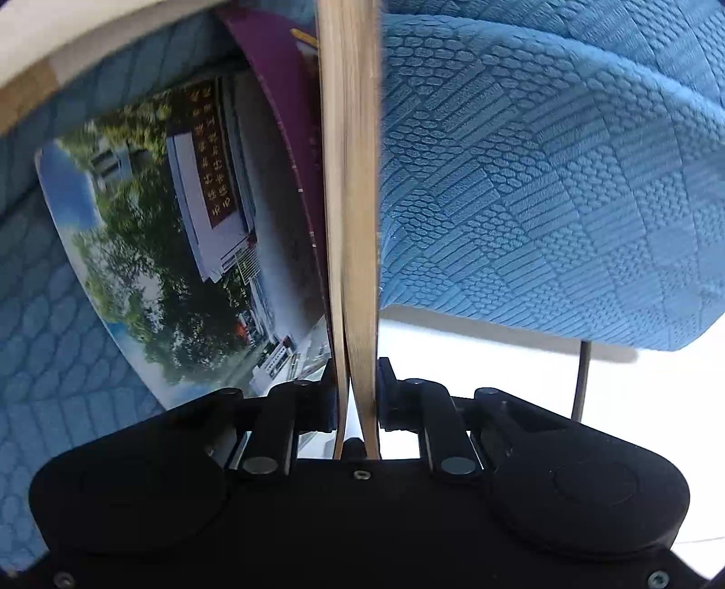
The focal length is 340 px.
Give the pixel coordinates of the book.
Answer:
(350, 204)

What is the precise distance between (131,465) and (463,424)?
0.076 meters

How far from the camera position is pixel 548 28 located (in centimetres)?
18.2

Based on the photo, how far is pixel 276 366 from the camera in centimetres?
19.9

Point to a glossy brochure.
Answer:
(149,236)

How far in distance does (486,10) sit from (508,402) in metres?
0.280

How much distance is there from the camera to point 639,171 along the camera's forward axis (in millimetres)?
220

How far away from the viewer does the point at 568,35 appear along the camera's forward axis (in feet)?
0.588

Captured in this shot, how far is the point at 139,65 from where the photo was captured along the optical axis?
70 millimetres

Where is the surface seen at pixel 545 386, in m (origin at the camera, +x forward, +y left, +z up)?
(0.459, -0.289, -0.159)

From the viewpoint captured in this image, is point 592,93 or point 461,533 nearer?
point 461,533

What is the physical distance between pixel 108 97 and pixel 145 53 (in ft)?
0.059

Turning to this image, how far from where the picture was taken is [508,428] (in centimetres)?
7.0

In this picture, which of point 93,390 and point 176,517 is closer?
point 176,517

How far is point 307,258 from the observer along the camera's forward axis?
0.680 ft

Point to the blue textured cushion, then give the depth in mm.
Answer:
(543, 181), 272 mm

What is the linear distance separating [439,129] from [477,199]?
0.082 meters

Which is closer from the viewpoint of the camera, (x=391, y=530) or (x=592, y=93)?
(x=391, y=530)

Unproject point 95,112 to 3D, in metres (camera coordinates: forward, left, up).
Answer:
(0.064, 0.075, 0.049)

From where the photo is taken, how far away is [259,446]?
0.215 ft
